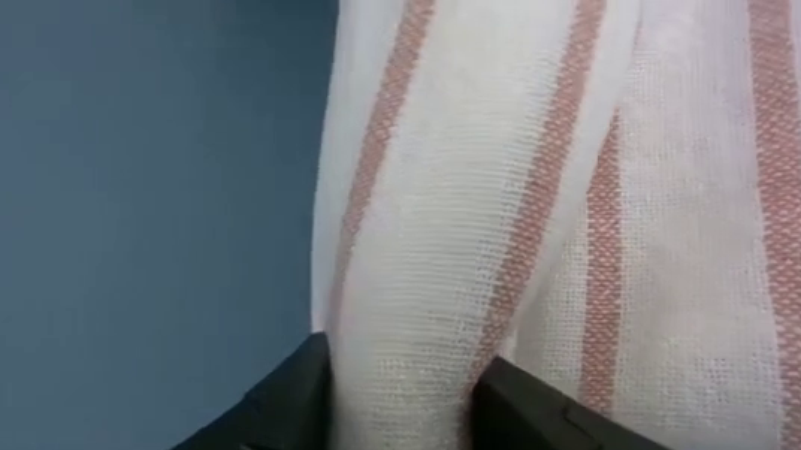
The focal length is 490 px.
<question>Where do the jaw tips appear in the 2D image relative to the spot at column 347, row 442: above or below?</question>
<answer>Above</answer>
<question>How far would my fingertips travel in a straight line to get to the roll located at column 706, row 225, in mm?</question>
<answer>74</answer>
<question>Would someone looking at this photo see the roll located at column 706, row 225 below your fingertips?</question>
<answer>No</answer>
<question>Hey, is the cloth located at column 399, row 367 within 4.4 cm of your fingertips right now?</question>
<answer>Yes</answer>
